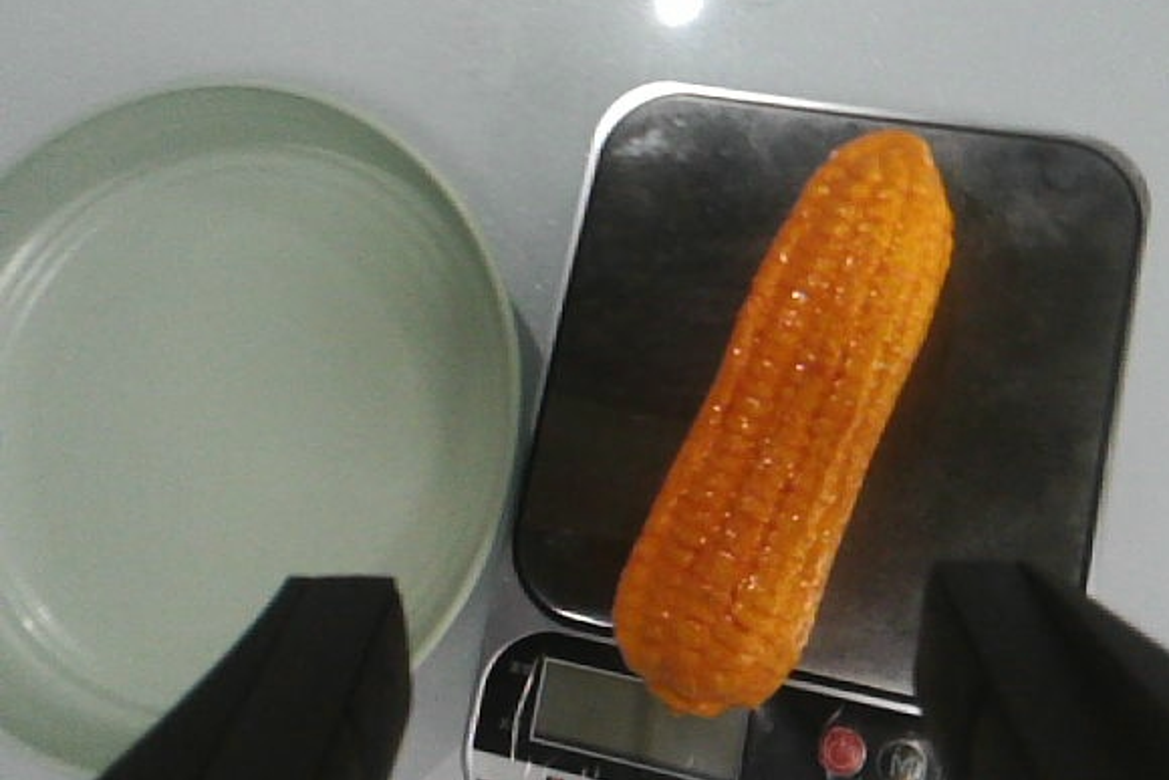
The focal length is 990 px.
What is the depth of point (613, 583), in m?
0.245
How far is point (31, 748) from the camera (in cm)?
26.8
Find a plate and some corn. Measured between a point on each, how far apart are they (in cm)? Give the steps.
Plate: at (263, 359), depth ≈ 29.7 cm
Corn: at (728, 567), depth ≈ 20.4 cm
Difference across the image ≈ 13.8 cm
Depth difference = 29.7 - 20.4 = 9.3 cm
Distance = sqrt(difference across the image^2 + depth difference^2) = sqrt(13.8^2 + 9.3^2) = 16.6 cm
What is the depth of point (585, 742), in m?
0.254
